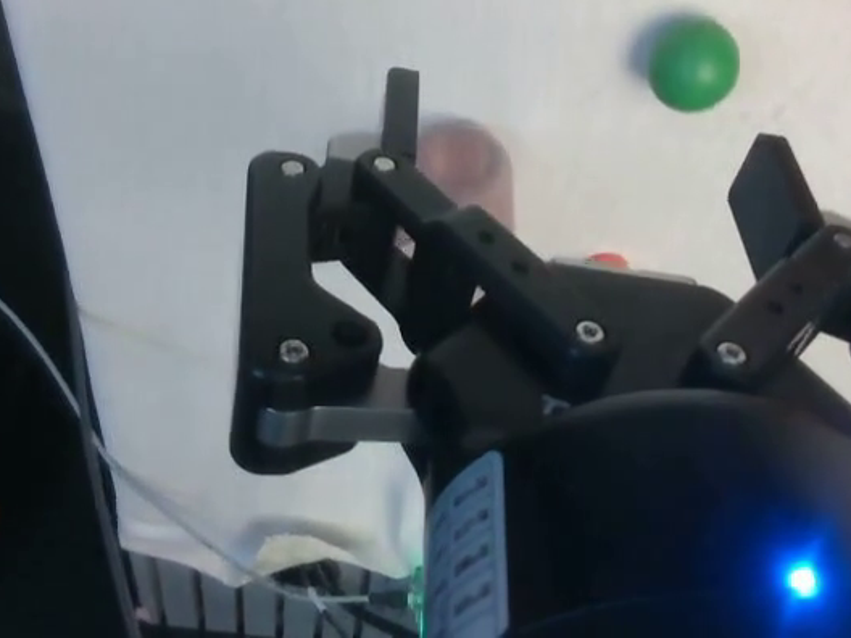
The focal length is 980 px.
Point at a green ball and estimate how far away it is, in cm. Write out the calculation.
Pixel: (693, 62)
Endpoints: (693, 15), (693, 111)
Size in pixels = 111 − 15 = 96 px
Real size ≈ 4.5 cm
Distance = focal length × real size / size in pixels = 980 × 4.5 / 96 = 45.9 cm
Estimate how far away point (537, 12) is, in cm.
48.4
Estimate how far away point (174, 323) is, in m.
0.673
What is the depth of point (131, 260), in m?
0.632
